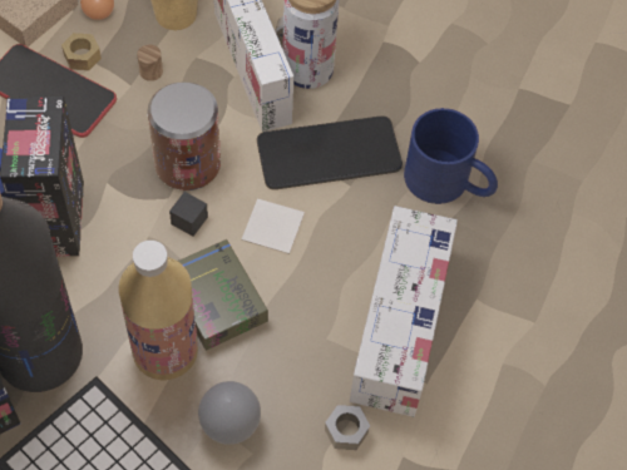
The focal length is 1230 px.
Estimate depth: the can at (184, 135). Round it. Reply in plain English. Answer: The camera is separated from the can at (184, 135) by 1.3 meters.
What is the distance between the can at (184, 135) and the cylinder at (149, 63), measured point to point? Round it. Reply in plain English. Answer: The segment joining the can at (184, 135) and the cylinder at (149, 63) has a length of 0.2 meters.
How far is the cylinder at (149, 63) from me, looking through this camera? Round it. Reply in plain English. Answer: Seen from the camera, the cylinder at (149, 63) lies at a depth of 1.4 meters.
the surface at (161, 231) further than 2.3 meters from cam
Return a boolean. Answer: False
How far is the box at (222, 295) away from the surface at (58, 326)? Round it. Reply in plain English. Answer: Taking depth into account, the box at (222, 295) and the surface at (58, 326) are 0.2 meters apart.
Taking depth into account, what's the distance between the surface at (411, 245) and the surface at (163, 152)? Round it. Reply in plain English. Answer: The distance of the surface at (411, 245) from the surface at (163, 152) is about 0.3 meters.
